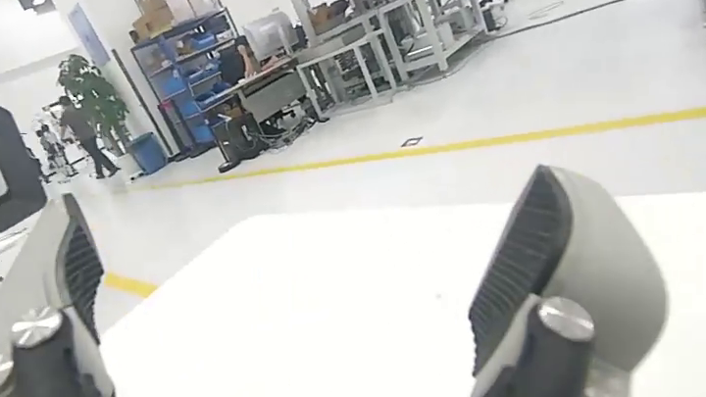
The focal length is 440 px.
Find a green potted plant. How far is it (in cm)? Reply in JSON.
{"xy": [80, 78], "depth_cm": 591.4}
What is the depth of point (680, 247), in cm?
37.2
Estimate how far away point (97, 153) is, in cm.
632.2
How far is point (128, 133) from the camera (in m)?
6.168
